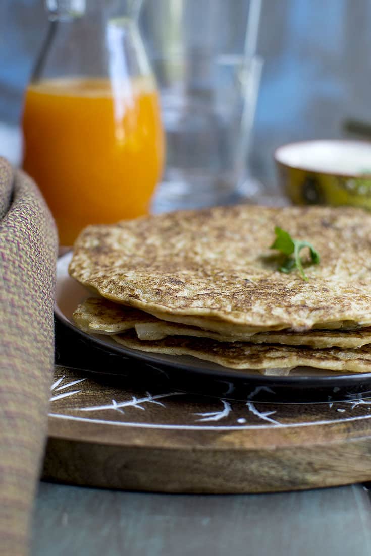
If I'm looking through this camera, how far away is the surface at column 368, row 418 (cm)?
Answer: Roughly 38.7 cm from the viewpoint.
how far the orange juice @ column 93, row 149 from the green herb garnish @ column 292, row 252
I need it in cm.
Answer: Roughly 16.7 cm in a straight line.
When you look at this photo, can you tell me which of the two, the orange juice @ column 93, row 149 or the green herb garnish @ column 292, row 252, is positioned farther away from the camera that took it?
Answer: The orange juice, I'd say.
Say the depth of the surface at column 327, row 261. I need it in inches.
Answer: The camera is 18.1 in from the surface at column 327, row 261.
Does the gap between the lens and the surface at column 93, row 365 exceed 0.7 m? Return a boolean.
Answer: false
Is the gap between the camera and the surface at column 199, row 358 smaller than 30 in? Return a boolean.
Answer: true
